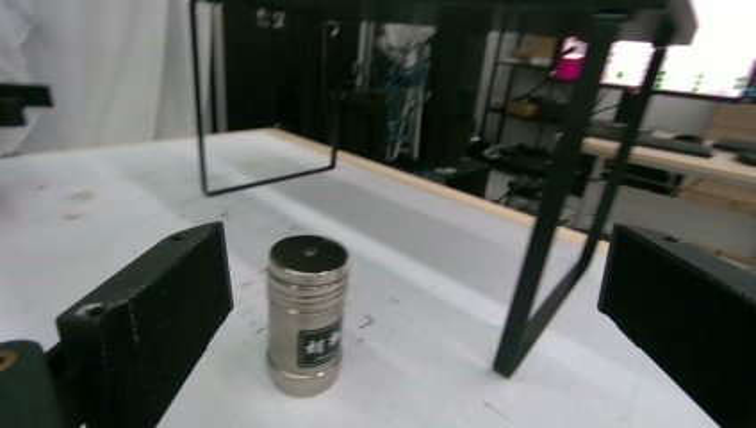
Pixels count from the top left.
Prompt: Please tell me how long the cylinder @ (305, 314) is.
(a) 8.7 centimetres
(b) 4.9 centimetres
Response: a

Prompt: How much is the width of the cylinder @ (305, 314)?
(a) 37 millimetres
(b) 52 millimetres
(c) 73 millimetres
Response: a

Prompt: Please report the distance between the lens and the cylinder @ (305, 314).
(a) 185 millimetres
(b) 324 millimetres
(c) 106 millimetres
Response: a

